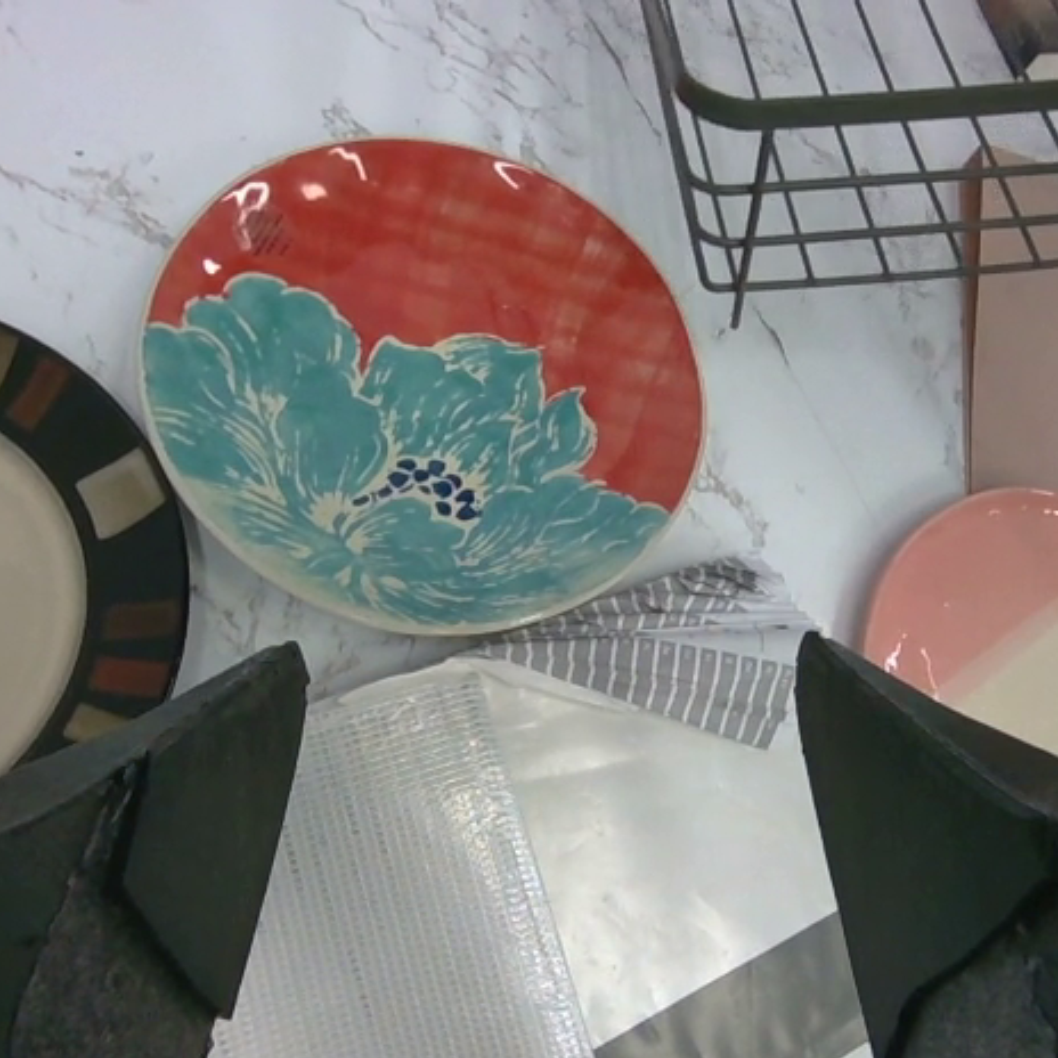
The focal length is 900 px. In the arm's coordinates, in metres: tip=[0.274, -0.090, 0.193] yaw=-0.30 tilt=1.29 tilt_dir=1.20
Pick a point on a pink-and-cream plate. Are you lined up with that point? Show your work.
Pink-and-cream plate: pixel (1036, 614)
Spot straight below the gripper: (438, 794)
Error right in the picture: about 0.265 m
Error up in the picture: about 0.086 m
Picture right, in the arm's axes = (cos(yaw), sin(yaw)) = (cos(-0.30), sin(-0.30)) = (0.955, -0.296)
Picture up, in the arm's axes = (-sin(yaw), cos(yaw)) = (0.296, 0.955)
Move = error right * picture right + error up * picture up = 0.265 * (0.955, -0.296) + 0.086 * (0.296, 0.955) = (0.279, 0.004) m
Target = tip + move = (0.274, -0.090) + (0.279, 0.004) = (0.553, -0.086) m
Length of the move = sqrt(0.279^2 + 0.004^2) = 0.279 m
Lined up (within 0.02 m)? 0.279 >= 0.02, so no
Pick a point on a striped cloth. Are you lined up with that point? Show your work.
Striped cloth: pixel (662, 644)
Spot straight below the gripper: (438, 794)
Error right in the picture: about 0.078 m
Error up in the picture: about 0.055 m
Picture right, in the arm's axes = (cos(yaw), sin(yaw)) = (cos(-0.30), sin(-0.30)) = (0.955, -0.296)
Picture up, in the arm's axes = (-sin(yaw), cos(yaw)) = (0.296, 0.955)
Move = error right * picture right + error up * picture up = 0.078 * (0.955, -0.296) + 0.055 * (0.296, 0.955) = (0.091, 0.029) m
Target = tip + move = (0.274, -0.090) + (0.091, 0.029) = (0.365, -0.061) m
Length of the move = sqrt(0.091^2 + 0.029^2) = 0.096 m
Lined up (within 0.02 m)? 0.096 >= 0.02, so no
